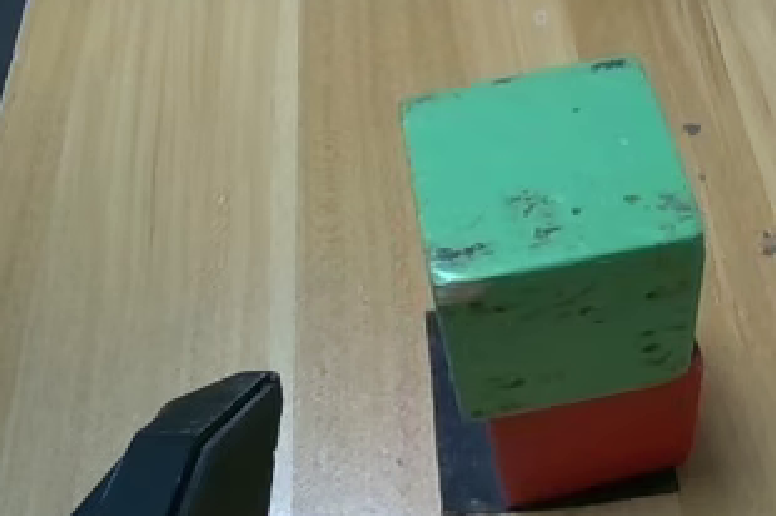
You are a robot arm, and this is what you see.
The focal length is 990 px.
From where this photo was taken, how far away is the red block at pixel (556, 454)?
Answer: That's 19.1cm.
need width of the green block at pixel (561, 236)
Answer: Best guess: 4.1cm.
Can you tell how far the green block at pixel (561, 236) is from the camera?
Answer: Somewhere near 14.7cm.
